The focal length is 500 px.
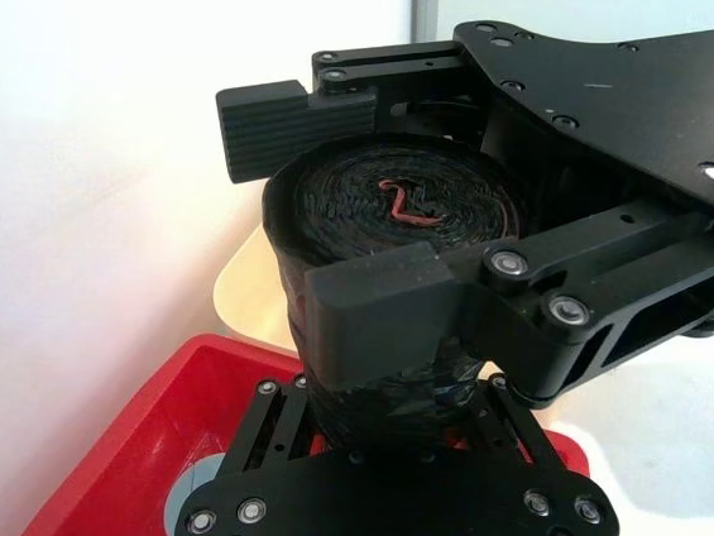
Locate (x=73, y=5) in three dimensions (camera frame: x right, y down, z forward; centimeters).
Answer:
(-13.5, -12.5, 23.9)

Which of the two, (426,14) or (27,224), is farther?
(426,14)

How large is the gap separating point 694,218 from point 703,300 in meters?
0.020

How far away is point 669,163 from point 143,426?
0.891 ft

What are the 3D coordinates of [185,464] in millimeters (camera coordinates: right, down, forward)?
(-110, 126, 316)

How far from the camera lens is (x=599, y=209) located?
0.355ft

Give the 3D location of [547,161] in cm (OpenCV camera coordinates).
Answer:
(4.3, -2.4, 11.2)

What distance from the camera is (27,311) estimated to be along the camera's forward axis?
24.5 cm

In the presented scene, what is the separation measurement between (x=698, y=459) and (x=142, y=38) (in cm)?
43.4

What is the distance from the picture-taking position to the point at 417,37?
0.804 metres

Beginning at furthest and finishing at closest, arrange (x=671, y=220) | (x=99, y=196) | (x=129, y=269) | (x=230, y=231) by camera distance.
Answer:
(x=230, y=231), (x=129, y=269), (x=99, y=196), (x=671, y=220)

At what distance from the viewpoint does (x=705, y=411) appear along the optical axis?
0.349 m

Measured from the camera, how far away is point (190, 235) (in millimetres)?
359

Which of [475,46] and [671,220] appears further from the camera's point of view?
[475,46]

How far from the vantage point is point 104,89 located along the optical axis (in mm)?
264

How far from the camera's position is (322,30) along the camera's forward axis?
0.495m

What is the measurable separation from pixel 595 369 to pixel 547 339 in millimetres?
25

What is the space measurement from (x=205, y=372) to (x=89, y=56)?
7.38 inches

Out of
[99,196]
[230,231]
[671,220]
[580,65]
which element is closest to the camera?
[671,220]

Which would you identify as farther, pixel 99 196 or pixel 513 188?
pixel 99 196

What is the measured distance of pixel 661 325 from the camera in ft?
0.330

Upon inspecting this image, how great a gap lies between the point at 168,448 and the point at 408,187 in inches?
10.09

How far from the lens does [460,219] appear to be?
0.105 m
